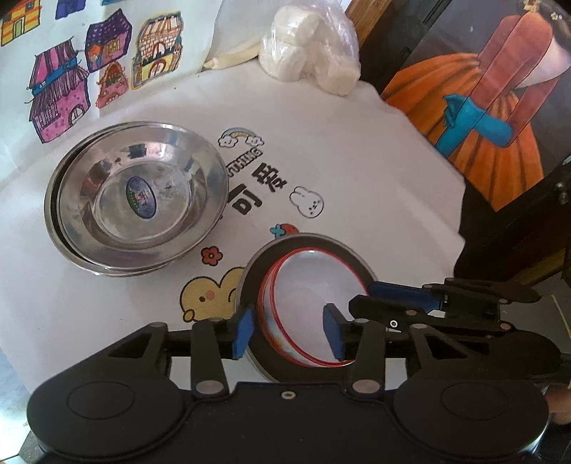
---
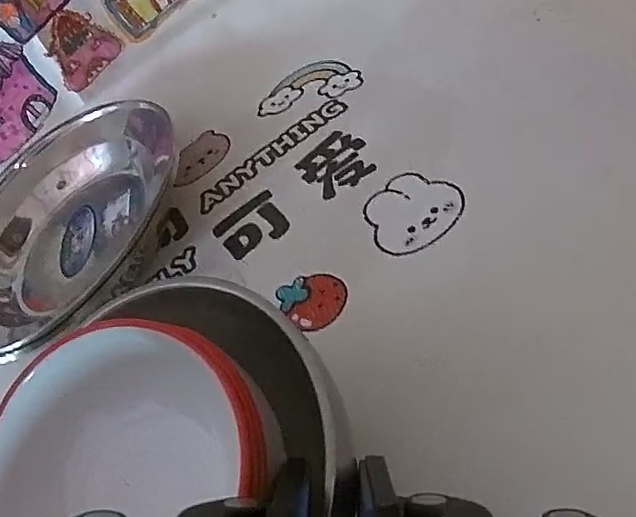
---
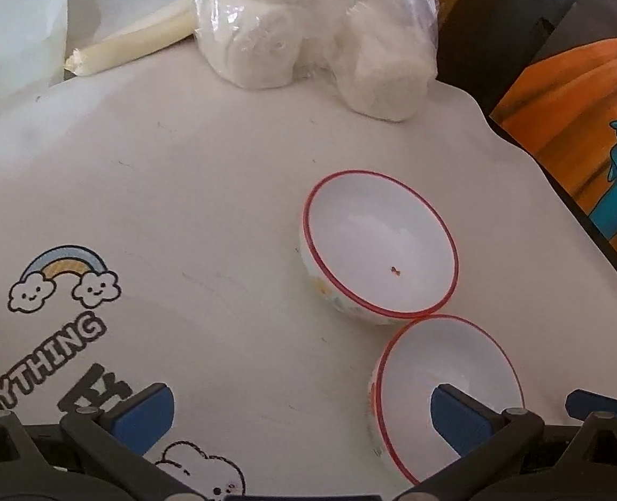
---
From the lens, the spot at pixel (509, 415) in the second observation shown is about 0.18m away.
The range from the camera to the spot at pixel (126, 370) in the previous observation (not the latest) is 0.15m.
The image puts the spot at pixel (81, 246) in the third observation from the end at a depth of 0.16m.
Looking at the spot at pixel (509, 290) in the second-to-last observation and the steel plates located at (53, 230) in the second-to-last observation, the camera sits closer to the spot at pixel (509, 290) in the second-to-last observation.
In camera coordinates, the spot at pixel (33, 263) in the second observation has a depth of 0.32m.
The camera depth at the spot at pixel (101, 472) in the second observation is 0.15m.
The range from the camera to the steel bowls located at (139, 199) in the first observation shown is 0.21m.
